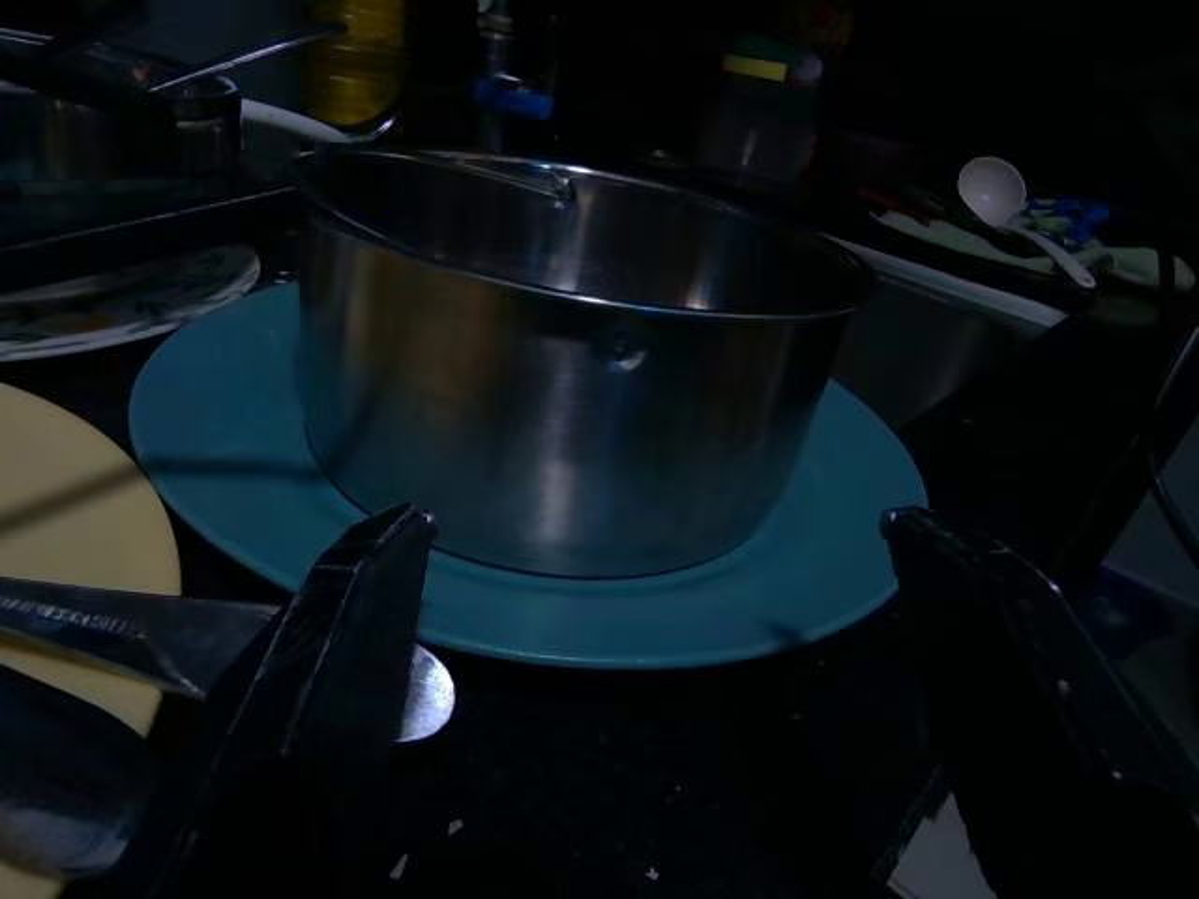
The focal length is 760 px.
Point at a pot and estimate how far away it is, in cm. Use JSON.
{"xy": [564, 356], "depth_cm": 15.1}
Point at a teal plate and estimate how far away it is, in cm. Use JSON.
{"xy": [214, 407], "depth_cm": 19.7}
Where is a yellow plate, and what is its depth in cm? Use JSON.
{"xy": [85, 519], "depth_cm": 14.9}
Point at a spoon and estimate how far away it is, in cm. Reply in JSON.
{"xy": [993, 188], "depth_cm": 77.7}
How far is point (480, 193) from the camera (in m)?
0.247
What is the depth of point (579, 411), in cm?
15.7
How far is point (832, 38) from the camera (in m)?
0.888
